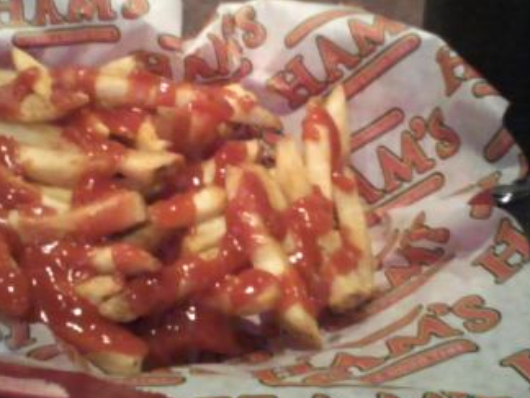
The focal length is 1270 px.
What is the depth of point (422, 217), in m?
0.515
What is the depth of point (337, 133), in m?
0.522
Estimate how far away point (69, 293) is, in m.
0.458
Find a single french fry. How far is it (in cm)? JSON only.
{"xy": [182, 97], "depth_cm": 50.9}
